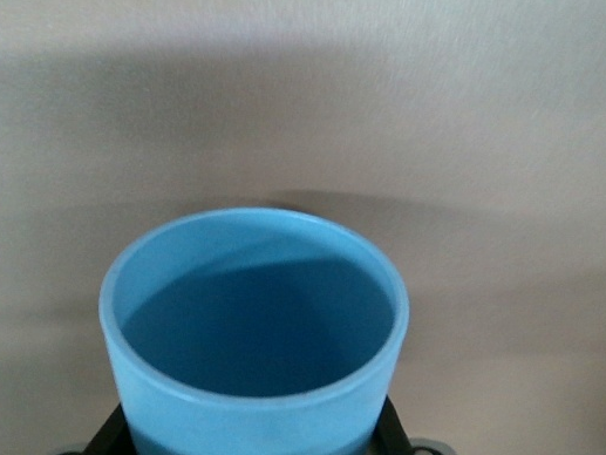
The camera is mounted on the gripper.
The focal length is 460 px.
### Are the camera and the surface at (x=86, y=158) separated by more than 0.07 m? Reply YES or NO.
YES.

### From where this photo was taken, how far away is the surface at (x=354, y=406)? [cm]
Around 10.0 cm.

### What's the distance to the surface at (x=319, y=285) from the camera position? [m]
Around 0.146 m.

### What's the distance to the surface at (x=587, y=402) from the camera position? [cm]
Around 19.4 cm.

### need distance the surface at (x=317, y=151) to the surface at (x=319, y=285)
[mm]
Around 45 mm.

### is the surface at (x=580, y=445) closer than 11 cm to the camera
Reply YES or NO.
NO.

